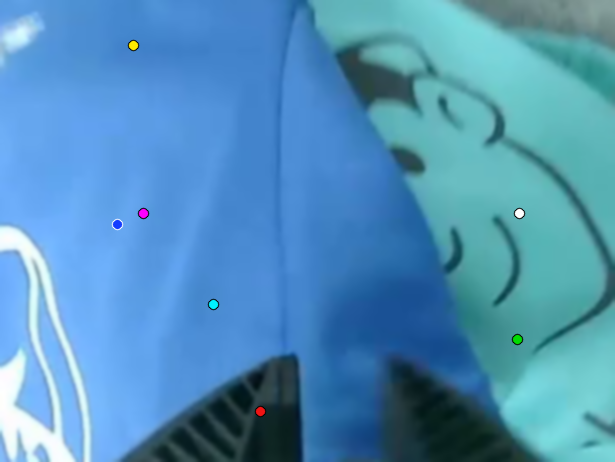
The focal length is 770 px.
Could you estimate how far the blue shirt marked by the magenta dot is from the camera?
18.2 centimeters.
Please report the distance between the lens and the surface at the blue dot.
18.7 centimeters.
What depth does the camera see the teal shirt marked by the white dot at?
17.9 centimeters.
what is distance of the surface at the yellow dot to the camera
19.7 centimeters.
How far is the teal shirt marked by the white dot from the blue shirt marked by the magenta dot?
8.8 centimeters.
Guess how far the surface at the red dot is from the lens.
11.6 centimeters.
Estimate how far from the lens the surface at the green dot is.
17.5 centimeters.
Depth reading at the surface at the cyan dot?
16.8 centimeters.
